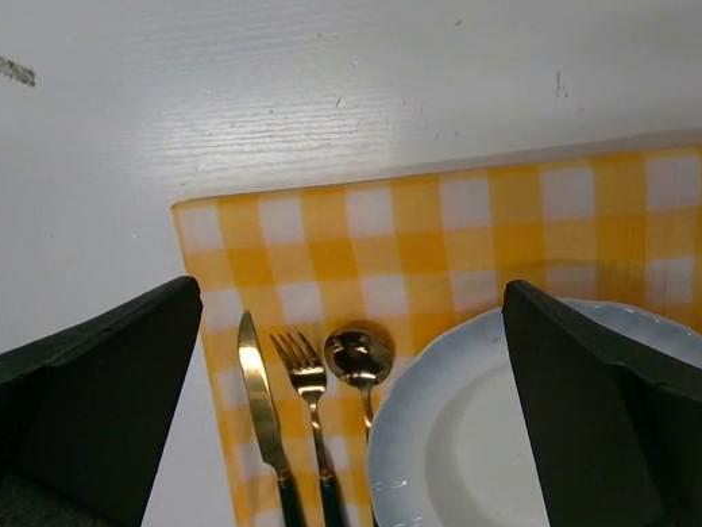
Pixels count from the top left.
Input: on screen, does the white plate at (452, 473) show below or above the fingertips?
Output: Below.
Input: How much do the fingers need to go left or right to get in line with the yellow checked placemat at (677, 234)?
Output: Right: 0.156 meters.
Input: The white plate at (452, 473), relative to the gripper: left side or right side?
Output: Right.
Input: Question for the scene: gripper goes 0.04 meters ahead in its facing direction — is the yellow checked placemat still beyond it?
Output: Yes.
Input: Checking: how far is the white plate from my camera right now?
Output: About 0.307 meters.
